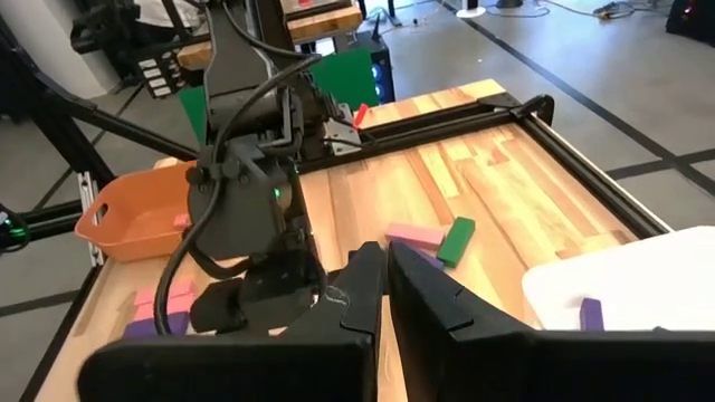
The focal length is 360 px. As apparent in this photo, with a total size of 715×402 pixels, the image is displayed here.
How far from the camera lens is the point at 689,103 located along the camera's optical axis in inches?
77.86

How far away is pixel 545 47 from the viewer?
2868mm

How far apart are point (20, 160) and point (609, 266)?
425.2 centimetres

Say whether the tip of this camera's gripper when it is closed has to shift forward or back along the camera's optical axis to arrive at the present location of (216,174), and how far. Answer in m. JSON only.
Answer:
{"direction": "forward", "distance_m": 0.125}

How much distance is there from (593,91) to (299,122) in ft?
8.360

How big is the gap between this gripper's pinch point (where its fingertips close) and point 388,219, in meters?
0.417

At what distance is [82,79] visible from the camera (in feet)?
11.543

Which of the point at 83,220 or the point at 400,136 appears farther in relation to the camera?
the point at 400,136

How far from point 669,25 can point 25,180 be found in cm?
508.3

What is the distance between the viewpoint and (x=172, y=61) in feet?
5.222

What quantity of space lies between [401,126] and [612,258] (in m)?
0.429

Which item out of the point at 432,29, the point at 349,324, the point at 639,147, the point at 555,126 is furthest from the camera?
the point at 432,29

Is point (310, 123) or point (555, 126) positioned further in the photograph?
point (555, 126)

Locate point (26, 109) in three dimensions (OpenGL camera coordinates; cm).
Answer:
(-46.3, 12.5, -50.7)

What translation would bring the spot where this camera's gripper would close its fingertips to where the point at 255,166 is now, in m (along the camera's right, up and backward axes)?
(-0.076, 0.039, -0.131)

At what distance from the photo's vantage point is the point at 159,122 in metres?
3.065

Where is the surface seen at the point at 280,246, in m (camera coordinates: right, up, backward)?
(-0.062, -0.040, -0.303)

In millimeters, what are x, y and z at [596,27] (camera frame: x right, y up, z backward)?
(1998, 1420, -2982)

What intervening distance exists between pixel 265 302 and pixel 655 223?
0.436 m

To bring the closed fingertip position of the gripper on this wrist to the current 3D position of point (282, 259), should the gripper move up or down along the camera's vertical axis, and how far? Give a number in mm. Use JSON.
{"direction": "down", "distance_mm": 31}

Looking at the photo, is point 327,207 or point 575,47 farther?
point 575,47

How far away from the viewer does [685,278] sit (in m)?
0.353

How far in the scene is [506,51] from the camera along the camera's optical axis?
2.953m

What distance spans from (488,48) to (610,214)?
118.86 inches

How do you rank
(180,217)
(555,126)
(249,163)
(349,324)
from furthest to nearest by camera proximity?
1. (555,126)
2. (180,217)
3. (249,163)
4. (349,324)

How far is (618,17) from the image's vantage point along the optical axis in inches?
120.17

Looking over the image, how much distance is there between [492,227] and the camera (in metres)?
0.477
